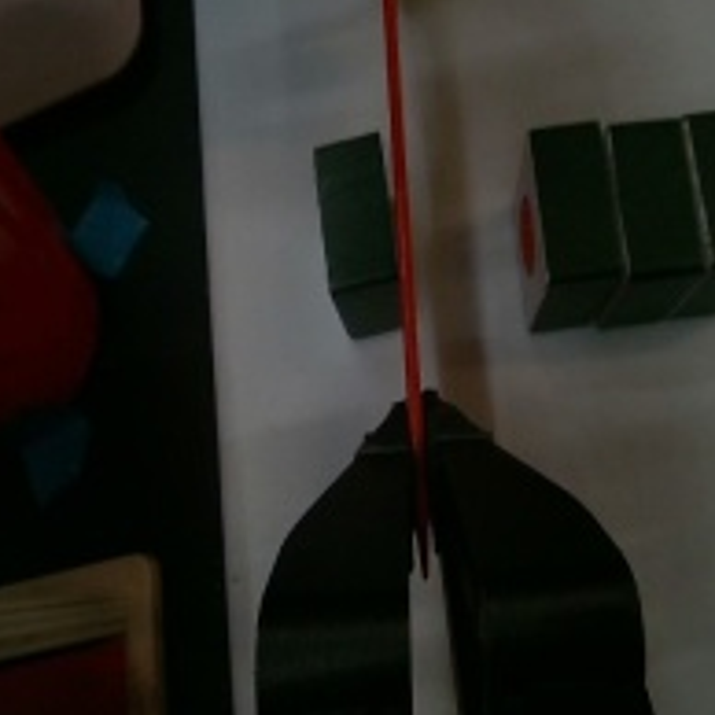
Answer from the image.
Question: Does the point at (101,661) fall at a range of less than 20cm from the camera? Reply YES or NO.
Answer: YES.

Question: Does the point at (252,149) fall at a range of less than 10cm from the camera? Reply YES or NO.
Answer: NO.

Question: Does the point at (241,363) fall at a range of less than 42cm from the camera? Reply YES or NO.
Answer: YES.

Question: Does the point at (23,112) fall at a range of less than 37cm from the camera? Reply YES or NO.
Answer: YES.

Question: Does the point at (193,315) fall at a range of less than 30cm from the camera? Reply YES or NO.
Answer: YES.

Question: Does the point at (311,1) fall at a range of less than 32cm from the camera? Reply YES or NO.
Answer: YES.

